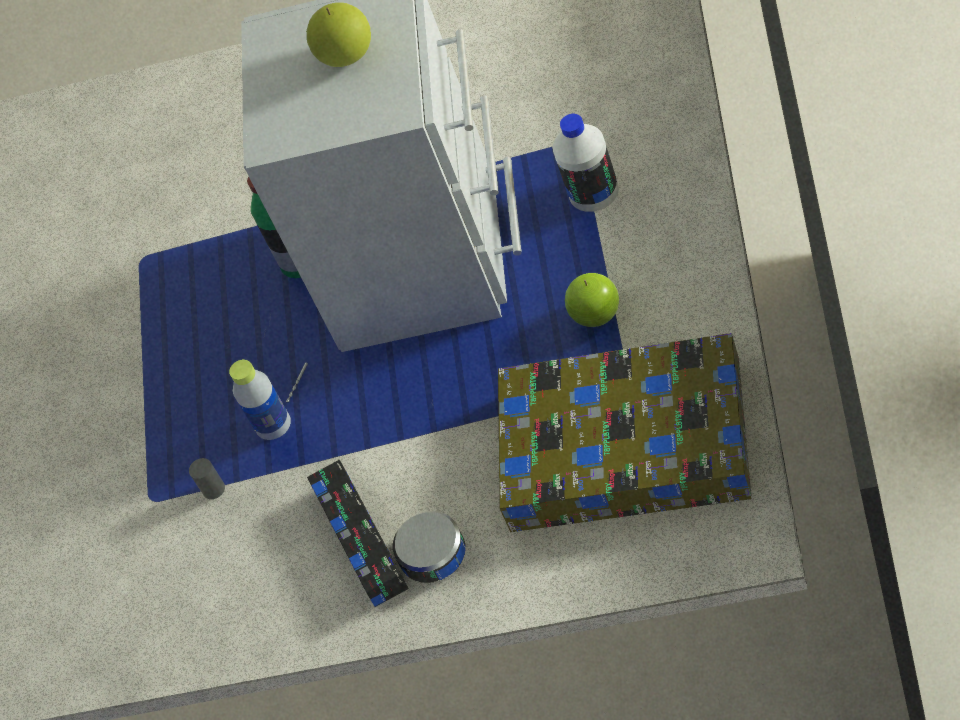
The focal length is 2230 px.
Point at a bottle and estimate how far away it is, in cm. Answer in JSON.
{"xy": [585, 165], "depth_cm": 289.5}
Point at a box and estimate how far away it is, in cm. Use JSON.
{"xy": [357, 533], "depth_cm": 272.1}
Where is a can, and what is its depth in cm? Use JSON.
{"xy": [429, 547], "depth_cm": 268.6}
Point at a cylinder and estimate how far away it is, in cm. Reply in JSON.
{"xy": [206, 478], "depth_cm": 281.6}
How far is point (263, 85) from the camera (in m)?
2.712
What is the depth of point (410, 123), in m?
2.614
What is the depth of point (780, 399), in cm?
369.1
